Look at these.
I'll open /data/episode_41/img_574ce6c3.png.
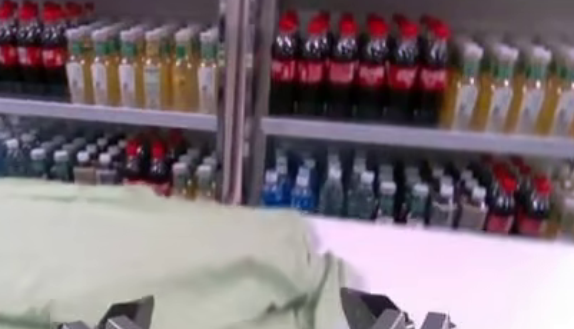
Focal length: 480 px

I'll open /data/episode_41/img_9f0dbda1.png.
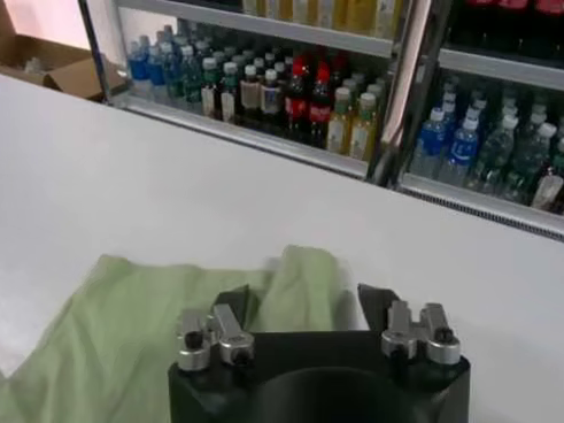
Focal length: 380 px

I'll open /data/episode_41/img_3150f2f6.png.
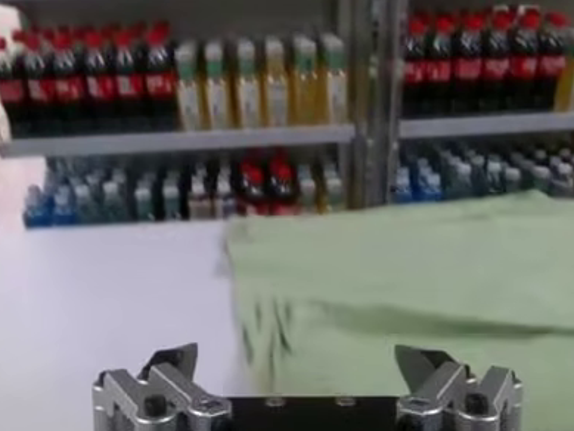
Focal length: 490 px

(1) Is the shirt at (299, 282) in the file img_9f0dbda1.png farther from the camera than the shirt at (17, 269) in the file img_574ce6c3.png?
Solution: no
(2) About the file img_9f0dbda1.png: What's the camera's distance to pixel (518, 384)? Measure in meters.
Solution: 0.187
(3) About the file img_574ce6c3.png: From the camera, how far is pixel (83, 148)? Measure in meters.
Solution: 1.391
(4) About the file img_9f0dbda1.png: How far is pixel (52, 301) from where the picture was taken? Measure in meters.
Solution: 0.222
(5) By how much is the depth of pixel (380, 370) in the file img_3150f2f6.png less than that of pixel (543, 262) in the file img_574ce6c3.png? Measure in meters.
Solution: 0.143
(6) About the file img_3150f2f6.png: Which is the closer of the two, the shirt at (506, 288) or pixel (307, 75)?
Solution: shirt at (506, 288)
